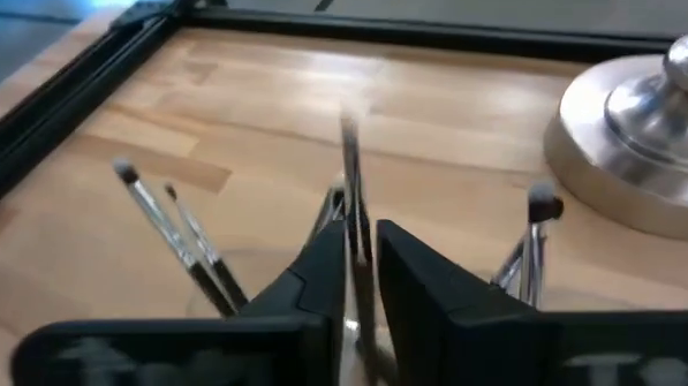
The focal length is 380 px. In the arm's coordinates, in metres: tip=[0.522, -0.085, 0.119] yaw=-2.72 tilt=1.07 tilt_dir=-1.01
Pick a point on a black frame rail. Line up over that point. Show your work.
Black frame rail: at (12, 148)
Going straight down, the gripper lands at: (405, 352)
Gap right in the image ≈ -0.347 m
Gap up in the image ≈ 0.191 m
Image right, in the arm's axes = (cos(yaw), sin(yaw)) = (cos(-2.72), sin(-2.72)) = (-0.912, -0.409)
Image up, in the arm's axes = (-sin(yaw), cos(yaw)) = (0.409, -0.912)
Move = gap right × image right + gap up × image up = -0.347 × (-0.912, -0.409) + 0.191 × (0.409, -0.912) = (0.395, -0.032) m
Target = tip + move = (0.522, -0.085) + (0.395, -0.032) = (0.917, -0.117) m
Distance to move = √(0.395² + (-0.032)²) = 0.396 m
Lined up to begin with (within 0.02 m)? 0.396 ≥ 0.02, so no
